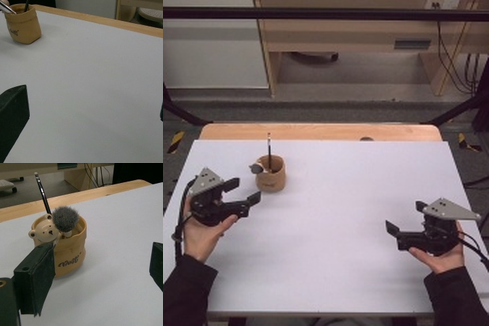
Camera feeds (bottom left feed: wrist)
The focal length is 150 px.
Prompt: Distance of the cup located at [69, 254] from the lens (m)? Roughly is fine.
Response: Approximately 0.21 metres.

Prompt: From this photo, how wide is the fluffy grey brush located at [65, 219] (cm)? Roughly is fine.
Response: Somewhere near 2 centimetres.

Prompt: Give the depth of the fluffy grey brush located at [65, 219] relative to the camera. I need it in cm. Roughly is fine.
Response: I'd estimate 14 centimetres.

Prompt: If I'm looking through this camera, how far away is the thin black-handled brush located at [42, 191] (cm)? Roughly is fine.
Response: I'd estimate 22 centimetres.

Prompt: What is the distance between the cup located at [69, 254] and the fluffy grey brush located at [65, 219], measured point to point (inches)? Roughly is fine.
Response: I'd say 3 inches.

